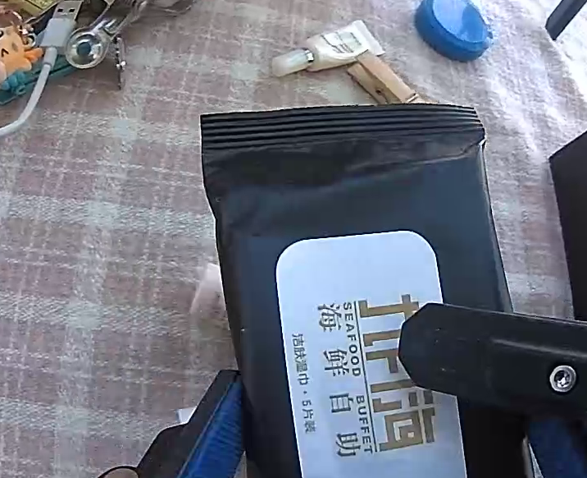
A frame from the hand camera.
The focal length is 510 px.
Prompt: Locate the checked tablecloth and estimate the distance from the camera (cm).
Response: (71, 262), 18 centimeters

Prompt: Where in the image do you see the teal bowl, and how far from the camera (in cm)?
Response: can't see any teal bowl

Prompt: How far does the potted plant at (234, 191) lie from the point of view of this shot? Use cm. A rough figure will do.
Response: not in frame

